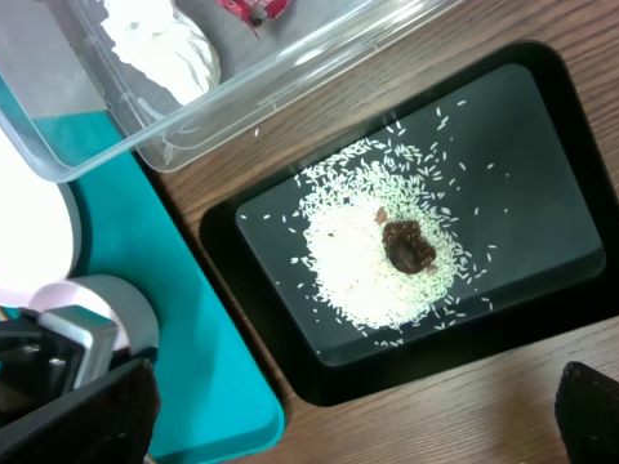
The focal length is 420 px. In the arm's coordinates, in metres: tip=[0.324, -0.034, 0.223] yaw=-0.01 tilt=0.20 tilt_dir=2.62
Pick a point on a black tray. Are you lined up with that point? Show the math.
Black tray: at (562, 281)
Going straight down, the gripper lands at: (410, 178)
Error right in the image ~ 0.116 m
Error up in the image ~ -0.074 m
Image right, in the arm's axes = (cos(yaw), sin(yaw)) = (cos(-0.01), sin(-0.01)) = (1.000, -0.010)
Image up, in the arm's axes = (-sin(yaw), cos(yaw)) = (0.010, 1.000)
Move = error right * image right + error up * image up = 0.116 * (1.000, -0.010) + (-0.074) * (0.010, 1.000) = (0.115, -0.075) m
New position = tip + move = (0.324, -0.034) + (0.115, -0.075) = (0.439, -0.109) m
Distance to move = sqrt(0.115**2 + (-0.075)**2) = 0.137 m
Lined up (within 0.02 m)? 0.137 >= 0.02, so no
